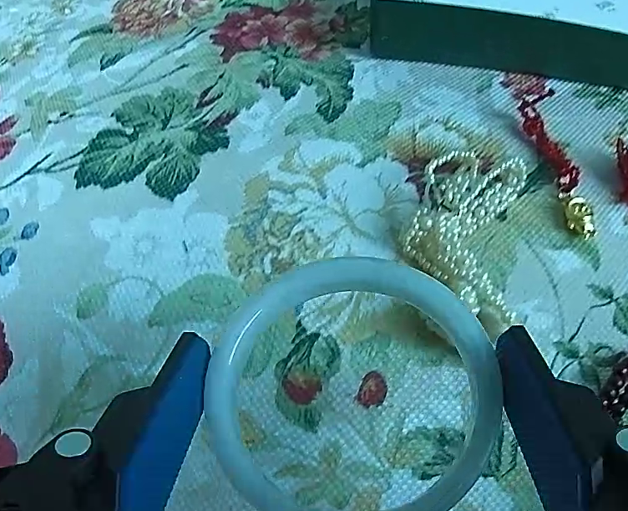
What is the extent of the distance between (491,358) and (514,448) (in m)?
0.06

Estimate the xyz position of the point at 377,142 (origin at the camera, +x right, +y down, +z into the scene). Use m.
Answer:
(0.027, -0.048, 0.215)

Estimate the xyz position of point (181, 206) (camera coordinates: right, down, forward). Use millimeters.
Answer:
(-54, -19, 203)

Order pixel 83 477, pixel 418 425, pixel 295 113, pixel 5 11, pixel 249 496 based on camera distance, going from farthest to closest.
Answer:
pixel 5 11 > pixel 295 113 > pixel 418 425 > pixel 249 496 > pixel 83 477

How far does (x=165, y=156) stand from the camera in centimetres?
21.8

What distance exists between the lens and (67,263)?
0.19m

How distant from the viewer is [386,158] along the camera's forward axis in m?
0.21

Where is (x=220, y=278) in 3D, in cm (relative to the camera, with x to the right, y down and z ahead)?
(-3.4, 0.8, 18.5)

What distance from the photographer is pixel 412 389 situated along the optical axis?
0.527ft

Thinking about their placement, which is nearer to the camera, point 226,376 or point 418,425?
point 226,376

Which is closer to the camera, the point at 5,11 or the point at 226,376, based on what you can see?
the point at 226,376

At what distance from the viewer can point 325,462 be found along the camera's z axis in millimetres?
150

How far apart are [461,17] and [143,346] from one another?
0.645ft

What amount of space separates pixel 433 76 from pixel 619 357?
0.16 meters

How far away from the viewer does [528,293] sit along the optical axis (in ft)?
0.57

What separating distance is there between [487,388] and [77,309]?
0.15 metres

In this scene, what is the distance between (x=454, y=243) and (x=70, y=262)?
5.92 inches

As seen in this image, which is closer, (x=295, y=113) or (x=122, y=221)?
(x=122, y=221)

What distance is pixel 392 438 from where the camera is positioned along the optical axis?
153mm

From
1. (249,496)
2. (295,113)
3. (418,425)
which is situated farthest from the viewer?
(295,113)

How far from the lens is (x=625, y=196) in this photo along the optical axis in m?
0.19

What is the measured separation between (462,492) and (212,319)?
103mm

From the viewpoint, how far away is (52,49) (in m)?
0.27
